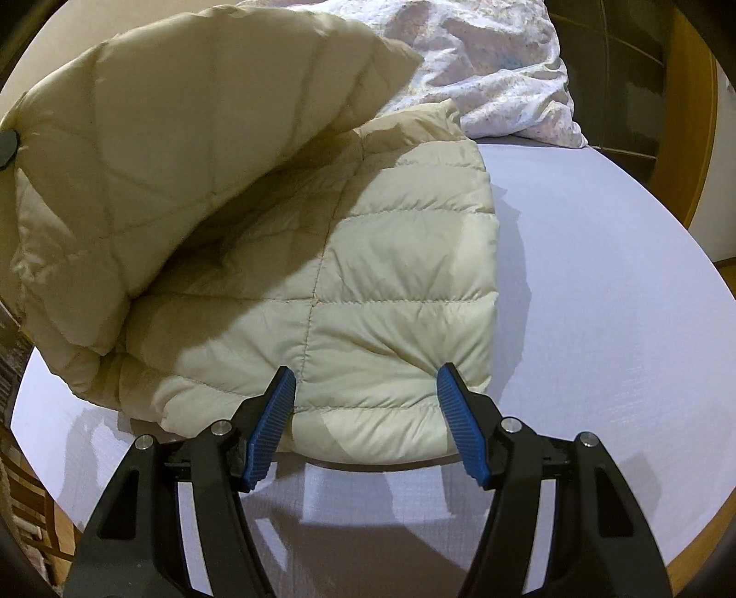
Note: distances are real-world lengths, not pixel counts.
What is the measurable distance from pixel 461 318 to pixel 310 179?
0.118 m

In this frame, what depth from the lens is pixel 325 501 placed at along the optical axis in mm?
100

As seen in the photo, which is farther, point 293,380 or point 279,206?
point 279,206

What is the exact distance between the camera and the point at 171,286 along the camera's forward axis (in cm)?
13.9

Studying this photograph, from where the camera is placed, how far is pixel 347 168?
6.15 inches

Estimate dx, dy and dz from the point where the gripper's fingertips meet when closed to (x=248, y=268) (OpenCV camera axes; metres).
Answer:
(-0.062, -0.052, 0.006)

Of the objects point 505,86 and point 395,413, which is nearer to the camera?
point 395,413

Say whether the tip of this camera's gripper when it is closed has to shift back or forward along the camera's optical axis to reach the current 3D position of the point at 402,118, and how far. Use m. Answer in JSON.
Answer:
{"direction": "forward", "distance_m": 0.036}

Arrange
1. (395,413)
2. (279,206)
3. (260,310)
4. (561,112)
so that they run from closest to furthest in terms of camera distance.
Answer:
(395,413) < (260,310) < (279,206) < (561,112)

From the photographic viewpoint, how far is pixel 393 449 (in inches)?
3.83

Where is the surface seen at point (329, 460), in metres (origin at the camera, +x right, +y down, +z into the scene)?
(-0.016, 0.069, 0.104)

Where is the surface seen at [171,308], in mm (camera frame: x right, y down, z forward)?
(-109, 6, 129)

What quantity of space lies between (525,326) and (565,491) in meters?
0.104

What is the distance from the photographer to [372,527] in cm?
9.0

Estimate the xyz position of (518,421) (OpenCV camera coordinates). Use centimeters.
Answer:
(4.4, 3.6, 6.9)

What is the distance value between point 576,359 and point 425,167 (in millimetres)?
134

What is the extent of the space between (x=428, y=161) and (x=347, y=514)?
0.185 metres

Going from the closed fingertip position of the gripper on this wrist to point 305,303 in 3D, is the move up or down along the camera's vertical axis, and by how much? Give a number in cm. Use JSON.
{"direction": "up", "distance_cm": 3.4}

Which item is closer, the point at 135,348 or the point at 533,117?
the point at 135,348

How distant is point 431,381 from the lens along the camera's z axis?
10.9 centimetres

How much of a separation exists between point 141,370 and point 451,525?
0.175 meters

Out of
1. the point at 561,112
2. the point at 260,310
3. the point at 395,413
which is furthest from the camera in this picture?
the point at 561,112

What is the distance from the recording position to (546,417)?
10.3 centimetres

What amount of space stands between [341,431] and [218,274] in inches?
4.07

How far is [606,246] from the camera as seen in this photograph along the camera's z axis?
6.41 inches

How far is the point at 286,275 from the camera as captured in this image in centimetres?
12.9

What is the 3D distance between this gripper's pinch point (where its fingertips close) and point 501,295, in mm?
92
